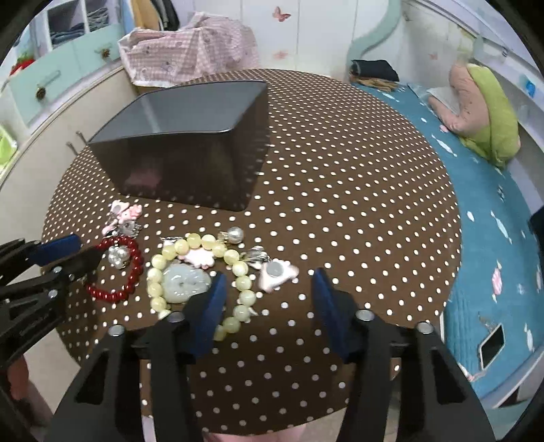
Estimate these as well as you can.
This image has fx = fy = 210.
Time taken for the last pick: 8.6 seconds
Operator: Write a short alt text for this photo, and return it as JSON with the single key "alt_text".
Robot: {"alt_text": "Beaded jewellery and a dark box on a brown polka-dot surface, with black robot grippers in the foreground"}
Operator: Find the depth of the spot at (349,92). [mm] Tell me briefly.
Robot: 300 mm, roughly.
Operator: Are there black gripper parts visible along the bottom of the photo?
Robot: Yes, black gripper fingers reach in from the bottom edge.
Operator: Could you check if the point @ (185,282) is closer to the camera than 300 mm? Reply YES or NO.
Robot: YES.
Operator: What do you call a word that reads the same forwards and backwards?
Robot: A word that reads the same in both directions is called a palindrome.
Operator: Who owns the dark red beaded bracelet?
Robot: The photo can't show who owns the dark red bracelet, so I can't tell.
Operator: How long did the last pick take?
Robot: The last pick took 8.6 seconds.
